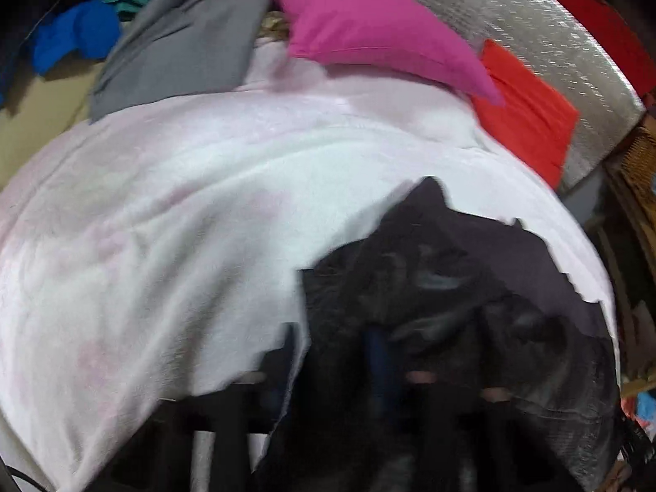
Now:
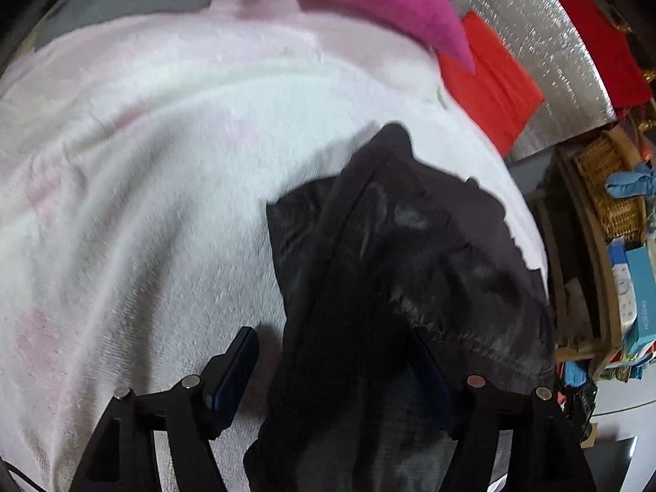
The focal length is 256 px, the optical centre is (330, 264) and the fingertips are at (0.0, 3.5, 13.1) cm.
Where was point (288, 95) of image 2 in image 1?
[322, 165]
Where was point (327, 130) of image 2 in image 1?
[362, 194]
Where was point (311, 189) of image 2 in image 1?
[340, 253]
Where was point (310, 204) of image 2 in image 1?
[338, 268]
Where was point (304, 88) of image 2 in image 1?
[337, 156]
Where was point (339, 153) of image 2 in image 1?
[374, 215]
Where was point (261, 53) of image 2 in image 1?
[295, 126]
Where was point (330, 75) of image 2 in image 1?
[363, 138]
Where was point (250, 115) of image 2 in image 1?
[287, 189]
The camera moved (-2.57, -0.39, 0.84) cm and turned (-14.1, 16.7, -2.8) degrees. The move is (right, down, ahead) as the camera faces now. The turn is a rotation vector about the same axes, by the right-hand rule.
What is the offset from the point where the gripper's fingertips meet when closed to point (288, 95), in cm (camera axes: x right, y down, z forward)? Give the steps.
Same point in image 1: (322, 165)
Lens distortion: too large to triangulate
Depth by eye ≈ 16.7 cm
Right of the camera ≈ -3.3 cm
Down from the camera ≈ -13.3 cm
From the fingertips = (right, down, depth) − fingertips = (-3.3, -13.3, 16.7) − (0.0, 3.5, 13.1) = (-3.3, -16.8, 3.6) cm
Is that point where the fingertips would close? no
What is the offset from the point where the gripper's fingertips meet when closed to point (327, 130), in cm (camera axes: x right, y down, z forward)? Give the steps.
Same point in image 1: (362, 194)
Lens distortion: large, but it mostly cancels out here
Without the rotation = (362, 194) rotated by (14.1, -16.7, 2.8) degrees = (291, 119)
Parallax in x = 291 − 327 = -36 px
Pixels from centre = 291 − 330 = -39 px
Depth = (focal length × move right − pixels from centre × move ahead) ÷ parallax = (256 × (-2.57) − (-39) × 0.84) ÷ (-36) = (-657.92 − (-32.76)) ÷ (-36) = -625.16 ÷ (-36) = 17.4 cm
Right of the camera ≈ -0.2 cm
Down from the camera ≈ -10.1 cm
From the fingertips = (right, down, depth) − fingertips = (-0.2, -10.1, 17.4) − (0.0, 3.5, 13.1) = (-0.2, -13.6, 4.3) cm
Is that point where the fingertips would close? no
